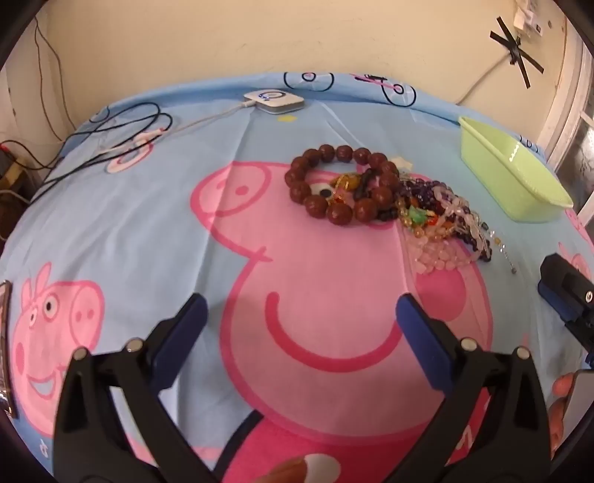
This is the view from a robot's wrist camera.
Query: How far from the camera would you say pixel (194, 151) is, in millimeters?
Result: 214 mm
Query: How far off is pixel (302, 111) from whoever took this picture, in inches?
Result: 11.3 in
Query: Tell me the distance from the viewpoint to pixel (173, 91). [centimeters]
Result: 30.3 cm
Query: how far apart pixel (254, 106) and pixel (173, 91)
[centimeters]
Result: 17.5 cm
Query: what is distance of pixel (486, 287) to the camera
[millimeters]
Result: 126 mm
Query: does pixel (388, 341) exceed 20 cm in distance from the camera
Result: no
